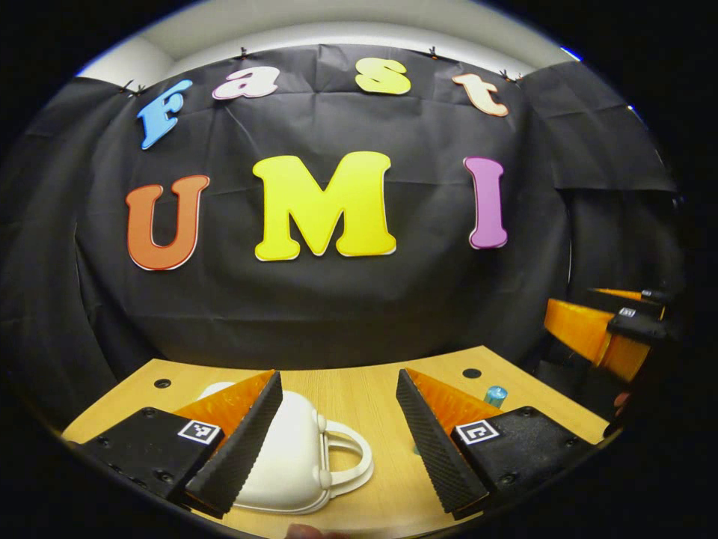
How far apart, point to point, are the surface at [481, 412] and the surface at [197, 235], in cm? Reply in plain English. Straight-line distance, the surface at [481, 412] to the surface at [197, 235]: 63.9 cm.
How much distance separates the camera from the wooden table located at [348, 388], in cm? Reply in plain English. The wooden table located at [348, 388] sits 49.2 cm from the camera.
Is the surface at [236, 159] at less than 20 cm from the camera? No
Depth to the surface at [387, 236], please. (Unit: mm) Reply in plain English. In camera coordinates, the surface at [387, 236] has a depth of 569 mm.
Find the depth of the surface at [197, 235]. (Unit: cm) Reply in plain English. Along the camera's viewing axis, the surface at [197, 235] is 49.0 cm out.
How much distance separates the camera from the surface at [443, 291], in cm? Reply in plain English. From where the picture was taken, the surface at [443, 291] is about 61.2 cm away.
